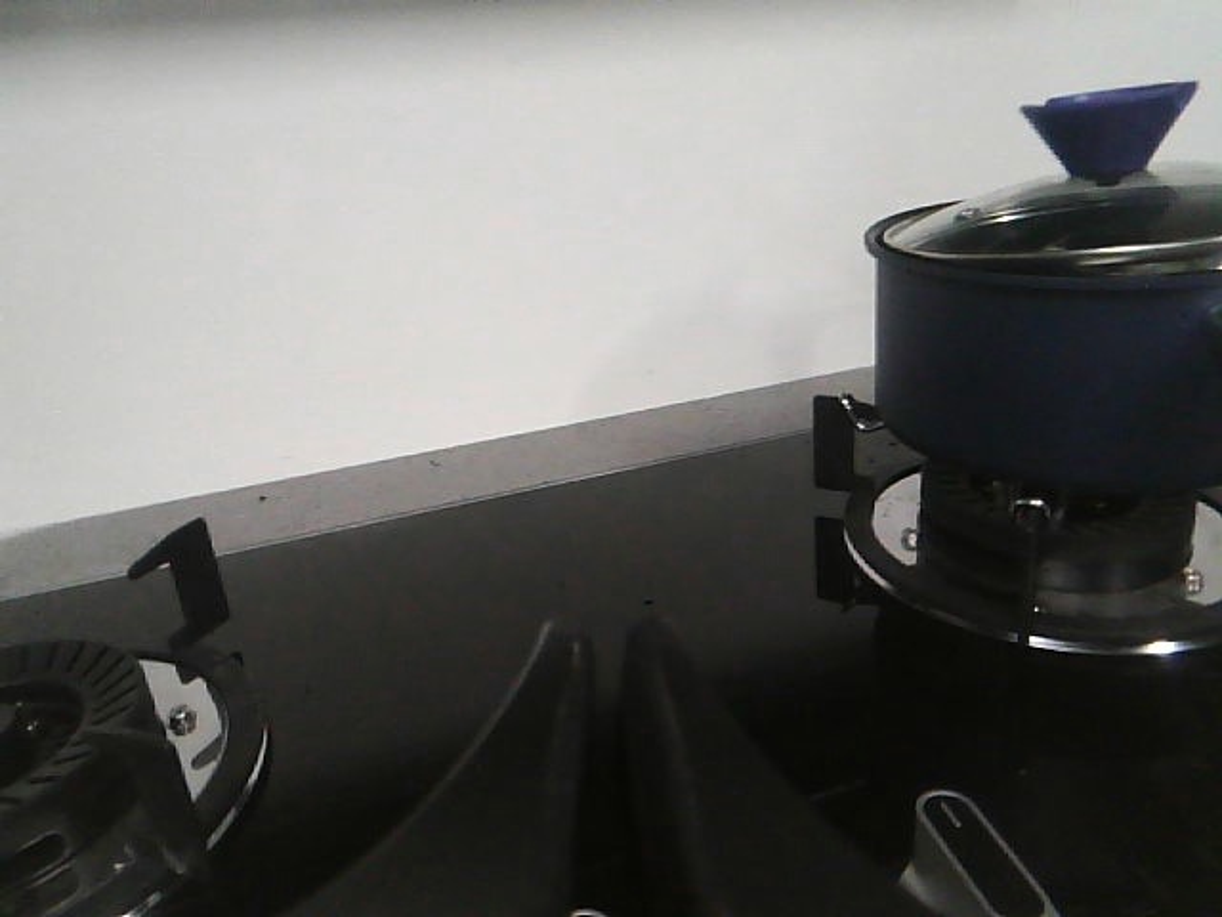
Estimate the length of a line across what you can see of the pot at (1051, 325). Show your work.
Actual size: about 14.0 cm
Edges: (1044, 106), (1044, 488)
Size in pixels = 488 - 106 = 382 px
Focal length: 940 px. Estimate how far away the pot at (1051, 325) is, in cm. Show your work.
Distance from the camera = focal length * actual size / size in pixels = 940 * 14.0 / 382 = 34.5 cm
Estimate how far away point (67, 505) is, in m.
0.55
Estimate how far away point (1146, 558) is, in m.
0.36
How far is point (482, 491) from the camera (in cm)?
54.3
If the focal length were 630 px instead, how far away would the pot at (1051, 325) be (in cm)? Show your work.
Distance from the camera = focal length * actual size / size in pixels = 630 * 14.0 / 382 = 23.1 cm
